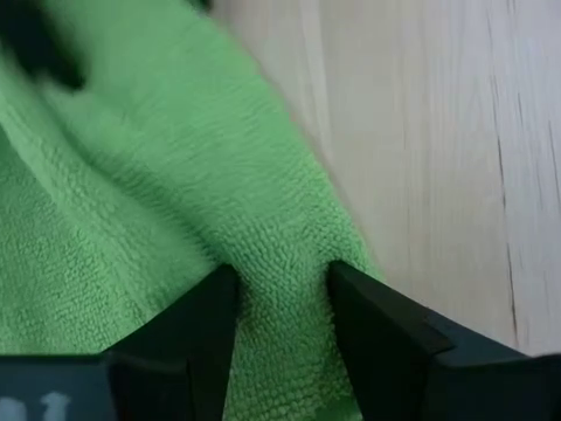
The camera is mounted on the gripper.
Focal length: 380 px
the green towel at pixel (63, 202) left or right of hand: left
